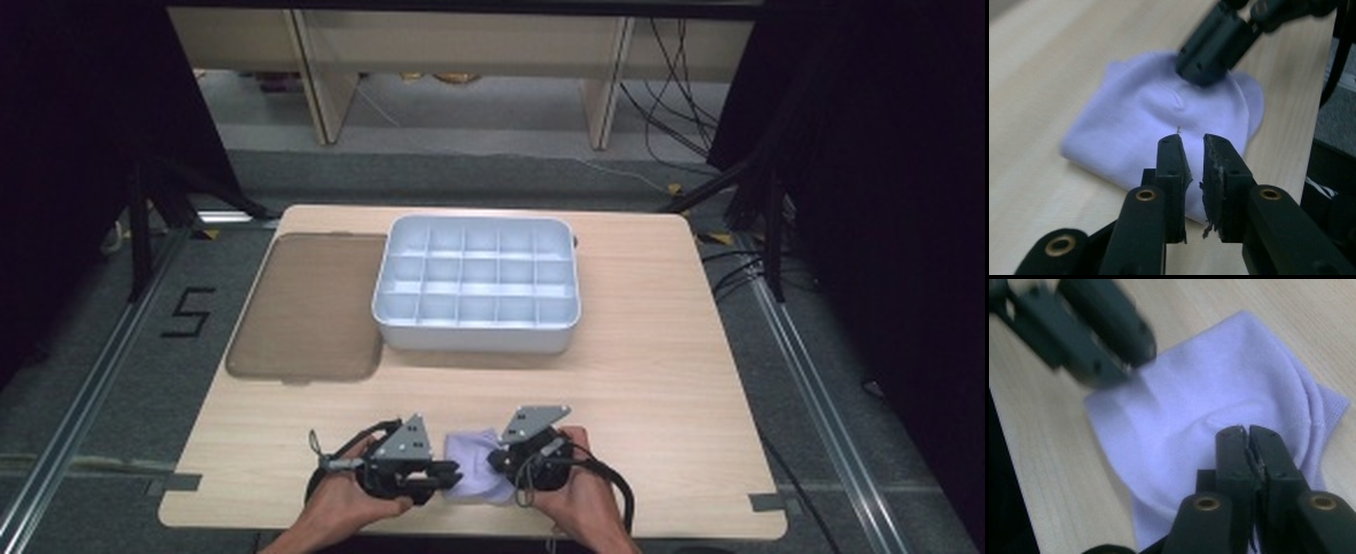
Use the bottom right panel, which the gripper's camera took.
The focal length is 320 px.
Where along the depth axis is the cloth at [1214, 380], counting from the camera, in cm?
11.7 centimeters

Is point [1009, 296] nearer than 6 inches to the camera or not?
yes

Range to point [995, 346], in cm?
18.0 centimeters

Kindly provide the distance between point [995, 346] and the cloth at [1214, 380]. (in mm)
126 millimeters

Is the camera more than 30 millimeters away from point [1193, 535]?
yes

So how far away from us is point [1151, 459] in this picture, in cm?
10.3 centimeters

